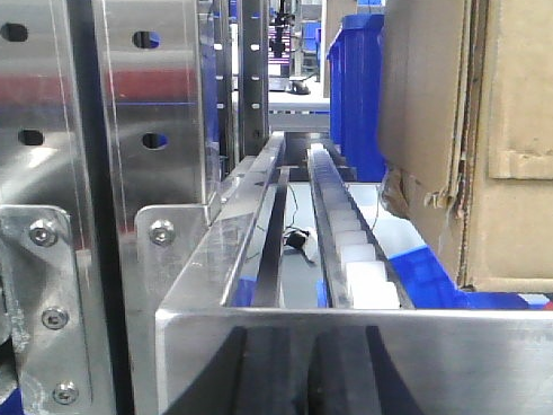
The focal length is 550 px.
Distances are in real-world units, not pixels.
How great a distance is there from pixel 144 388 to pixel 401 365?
0.226 m

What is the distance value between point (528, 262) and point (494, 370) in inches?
4.19

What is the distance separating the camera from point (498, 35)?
0.732ft

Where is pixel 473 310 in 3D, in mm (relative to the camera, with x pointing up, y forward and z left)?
(-29, 153, -55)

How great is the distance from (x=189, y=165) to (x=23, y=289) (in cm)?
11.1

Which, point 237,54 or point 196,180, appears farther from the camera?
point 237,54

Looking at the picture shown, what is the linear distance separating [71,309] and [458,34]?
0.779 feet

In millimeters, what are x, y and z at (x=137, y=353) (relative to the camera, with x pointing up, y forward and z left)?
(-84, 326, 79)

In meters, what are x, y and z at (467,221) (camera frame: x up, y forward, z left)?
(-0.006, 0.247, -0.086)

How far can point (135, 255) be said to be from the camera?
11.82 inches

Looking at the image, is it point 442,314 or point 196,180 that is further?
point 196,180

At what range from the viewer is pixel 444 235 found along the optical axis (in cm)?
27.1

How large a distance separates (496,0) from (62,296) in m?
0.251

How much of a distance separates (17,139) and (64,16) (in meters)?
0.063

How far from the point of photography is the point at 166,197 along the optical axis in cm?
28.7

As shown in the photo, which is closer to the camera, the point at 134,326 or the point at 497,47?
the point at 497,47

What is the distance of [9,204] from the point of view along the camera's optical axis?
0.933 feet

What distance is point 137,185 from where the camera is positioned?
28.5cm

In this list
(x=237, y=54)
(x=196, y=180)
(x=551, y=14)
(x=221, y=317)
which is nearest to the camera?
(x=221, y=317)

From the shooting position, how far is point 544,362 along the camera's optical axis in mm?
161

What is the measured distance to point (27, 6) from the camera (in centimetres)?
25.3

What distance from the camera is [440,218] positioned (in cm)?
27.6

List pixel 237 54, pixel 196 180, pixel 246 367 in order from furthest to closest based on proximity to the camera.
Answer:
pixel 237 54 > pixel 196 180 > pixel 246 367
